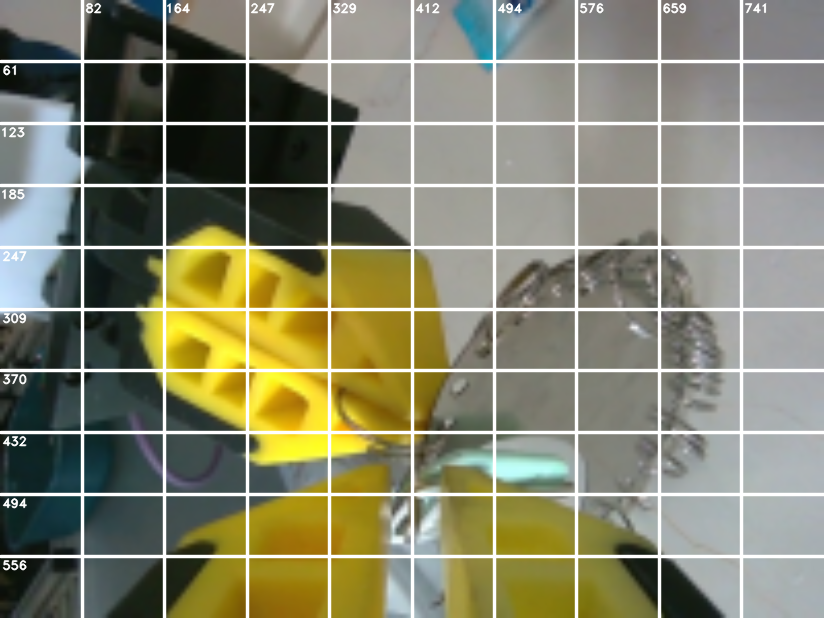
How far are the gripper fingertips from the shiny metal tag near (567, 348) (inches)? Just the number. 2
